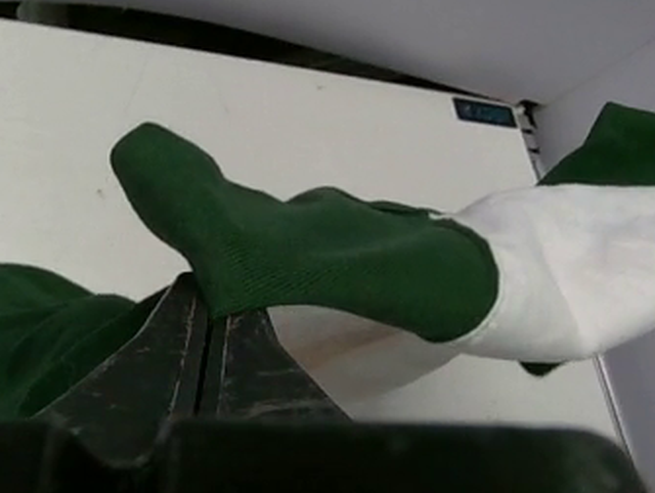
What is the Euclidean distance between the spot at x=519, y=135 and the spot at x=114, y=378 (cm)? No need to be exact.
100 cm
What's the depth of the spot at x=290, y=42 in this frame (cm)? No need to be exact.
87 cm
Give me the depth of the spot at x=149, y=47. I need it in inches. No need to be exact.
30 in
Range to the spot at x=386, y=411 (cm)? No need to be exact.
76 cm
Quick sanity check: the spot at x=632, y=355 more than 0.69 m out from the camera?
Yes
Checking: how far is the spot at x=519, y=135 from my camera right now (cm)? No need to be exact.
104 cm
